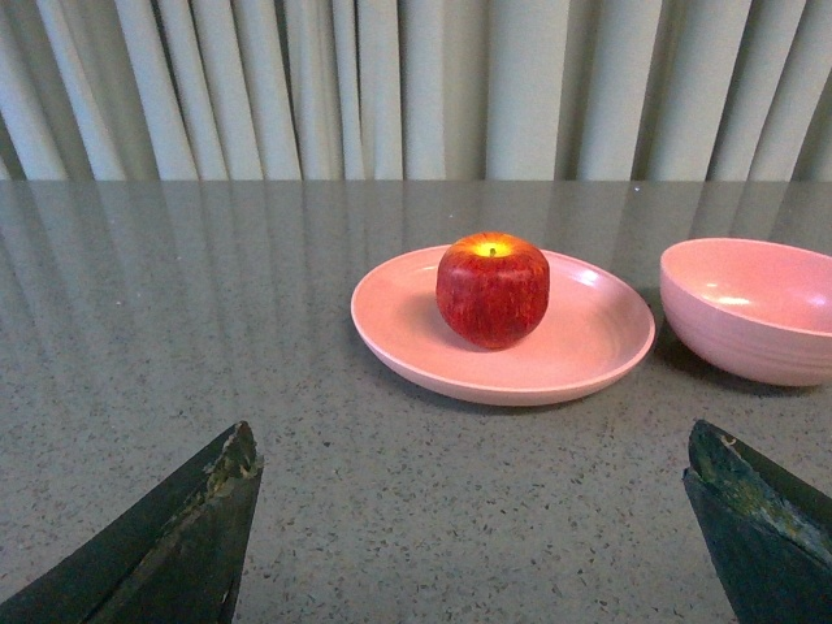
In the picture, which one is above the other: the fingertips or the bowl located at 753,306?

the bowl located at 753,306

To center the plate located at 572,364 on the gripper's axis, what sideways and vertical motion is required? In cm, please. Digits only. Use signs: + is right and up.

[8.9, -11.6]

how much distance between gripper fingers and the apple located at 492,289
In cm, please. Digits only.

20.3

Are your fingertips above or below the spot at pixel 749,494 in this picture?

above

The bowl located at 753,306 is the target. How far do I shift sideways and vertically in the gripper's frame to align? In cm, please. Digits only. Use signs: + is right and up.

[23.5, -10.8]

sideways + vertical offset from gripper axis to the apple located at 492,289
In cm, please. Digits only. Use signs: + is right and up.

[3.5, -6.5]

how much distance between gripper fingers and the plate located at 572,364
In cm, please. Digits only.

23.8

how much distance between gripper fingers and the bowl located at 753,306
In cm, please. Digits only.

35.9

